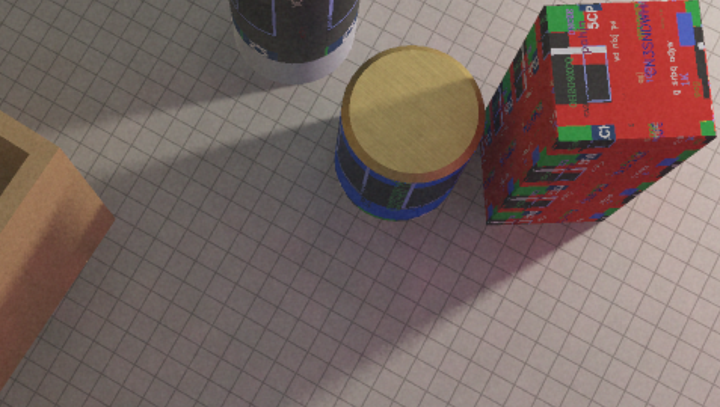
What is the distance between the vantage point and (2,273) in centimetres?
54.1

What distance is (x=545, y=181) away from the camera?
1.911ft

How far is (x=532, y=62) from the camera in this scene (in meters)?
0.550

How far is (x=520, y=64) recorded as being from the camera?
57.8cm

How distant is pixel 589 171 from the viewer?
22.22 inches

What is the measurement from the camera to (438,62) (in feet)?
1.961

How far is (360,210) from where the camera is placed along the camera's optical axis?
69.2 centimetres

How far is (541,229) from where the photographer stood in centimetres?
69.5

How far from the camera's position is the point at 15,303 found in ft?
1.932

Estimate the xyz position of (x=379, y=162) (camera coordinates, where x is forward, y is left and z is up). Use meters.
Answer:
(0.585, -0.010, 0.021)
